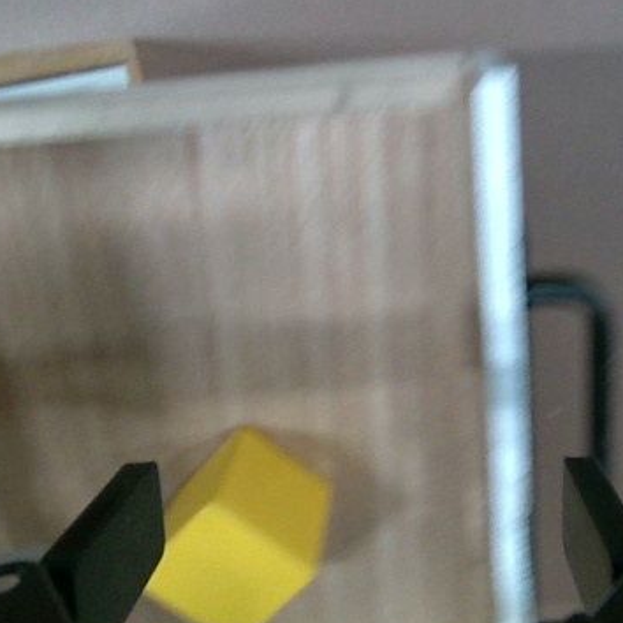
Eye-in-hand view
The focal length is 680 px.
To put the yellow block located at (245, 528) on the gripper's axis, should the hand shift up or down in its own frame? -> down
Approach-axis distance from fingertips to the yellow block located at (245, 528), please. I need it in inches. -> 2.8 in
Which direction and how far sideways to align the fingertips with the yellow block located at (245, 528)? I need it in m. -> 0.046 m left
